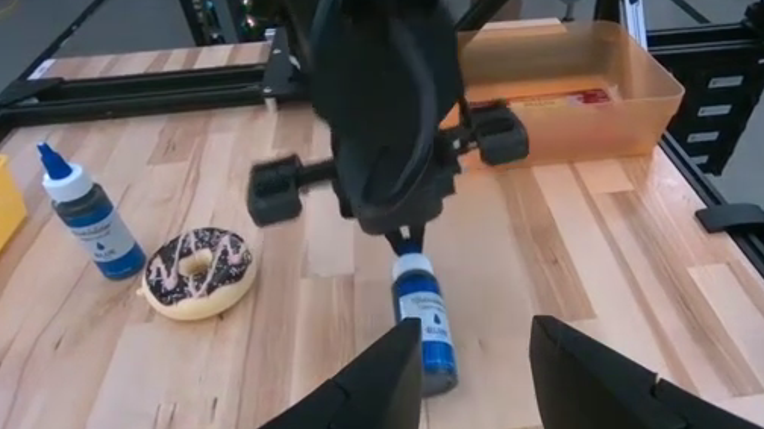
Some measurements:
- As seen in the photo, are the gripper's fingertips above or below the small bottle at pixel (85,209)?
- Below.
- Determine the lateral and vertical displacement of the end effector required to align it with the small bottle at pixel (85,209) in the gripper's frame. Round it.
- Left: 0.27 m and down: 0.04 m.
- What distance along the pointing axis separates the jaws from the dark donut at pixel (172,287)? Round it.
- ~0.23 m.
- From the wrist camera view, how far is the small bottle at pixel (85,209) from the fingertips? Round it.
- ~0.37 m.
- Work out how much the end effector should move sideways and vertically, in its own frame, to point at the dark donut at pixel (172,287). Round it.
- Left: 0.20 m and down: 0.09 m.
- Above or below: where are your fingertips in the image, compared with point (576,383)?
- Above.
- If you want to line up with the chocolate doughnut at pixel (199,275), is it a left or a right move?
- Left.
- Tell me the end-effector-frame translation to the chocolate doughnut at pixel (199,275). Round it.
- Left: 0.19 m, down: 0.09 m and forward: 0.24 m.
